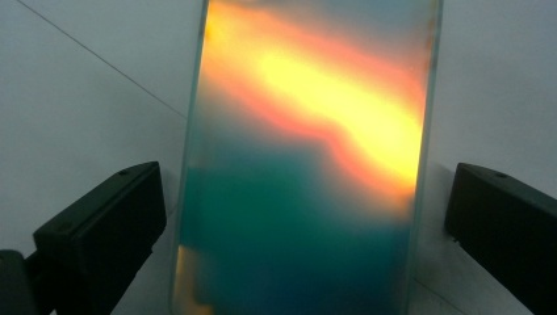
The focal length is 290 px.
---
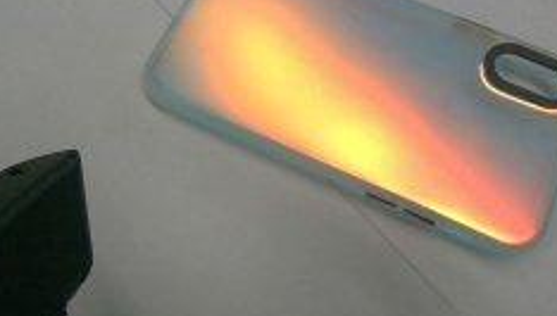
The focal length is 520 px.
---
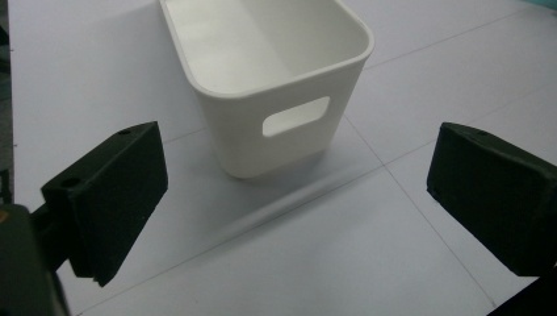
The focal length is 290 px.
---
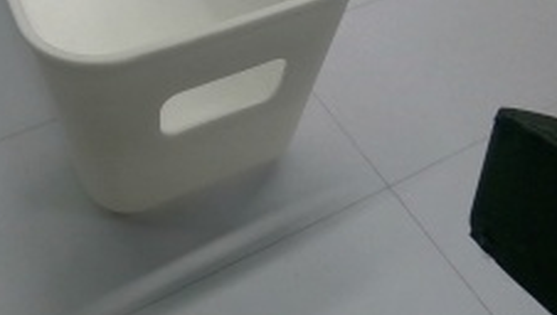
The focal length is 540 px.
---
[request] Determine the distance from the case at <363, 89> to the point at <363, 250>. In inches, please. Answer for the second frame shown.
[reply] 2.3 in.
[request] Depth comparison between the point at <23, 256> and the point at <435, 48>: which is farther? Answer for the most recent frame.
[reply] The point at <435, 48>.
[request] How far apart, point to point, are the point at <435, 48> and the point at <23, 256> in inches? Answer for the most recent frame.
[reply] 8.4 in.
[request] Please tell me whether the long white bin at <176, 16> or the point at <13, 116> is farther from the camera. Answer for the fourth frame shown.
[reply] The long white bin at <176, 16>.
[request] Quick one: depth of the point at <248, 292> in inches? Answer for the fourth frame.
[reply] 7.6 in.
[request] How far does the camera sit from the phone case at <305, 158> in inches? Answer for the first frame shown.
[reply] 3.4 in.
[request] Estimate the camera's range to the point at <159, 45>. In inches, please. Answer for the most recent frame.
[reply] 4.9 in.
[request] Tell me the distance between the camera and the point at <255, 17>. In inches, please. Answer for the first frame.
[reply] 3.8 in.
